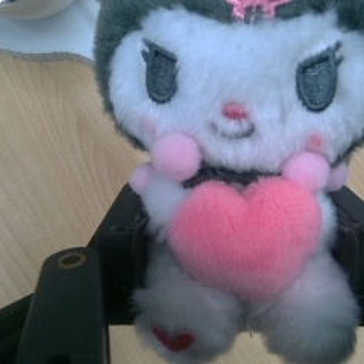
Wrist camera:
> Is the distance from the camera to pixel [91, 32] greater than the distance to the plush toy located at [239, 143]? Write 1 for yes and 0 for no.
1
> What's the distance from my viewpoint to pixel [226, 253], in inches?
About 2.7 inches.
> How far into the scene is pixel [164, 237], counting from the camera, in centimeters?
About 8.1 centimeters.
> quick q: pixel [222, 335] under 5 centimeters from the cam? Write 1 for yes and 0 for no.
0
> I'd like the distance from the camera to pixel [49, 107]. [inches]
About 12.1 inches.
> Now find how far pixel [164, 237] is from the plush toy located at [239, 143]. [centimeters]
About 2.9 centimeters.
